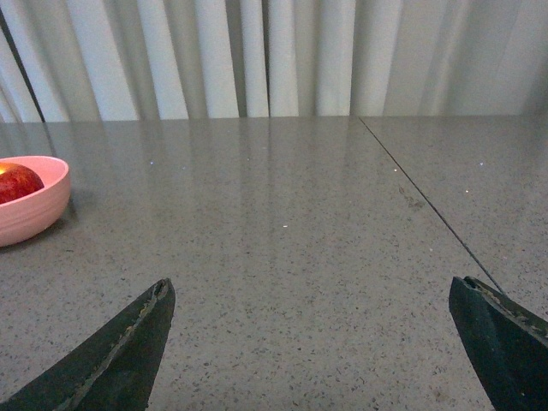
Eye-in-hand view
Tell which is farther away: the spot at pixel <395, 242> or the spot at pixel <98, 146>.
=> the spot at pixel <98, 146>
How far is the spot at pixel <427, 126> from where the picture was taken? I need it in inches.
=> approx. 26.1 inches
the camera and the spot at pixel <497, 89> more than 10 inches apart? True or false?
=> true
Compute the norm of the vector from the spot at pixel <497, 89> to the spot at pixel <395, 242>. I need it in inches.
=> approx. 24.1 inches
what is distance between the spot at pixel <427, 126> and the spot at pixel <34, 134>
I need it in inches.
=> approx. 30.4 inches
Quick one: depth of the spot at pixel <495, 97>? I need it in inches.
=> approx. 29.0 inches
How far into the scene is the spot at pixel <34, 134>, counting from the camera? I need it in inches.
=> approx. 26.3 inches
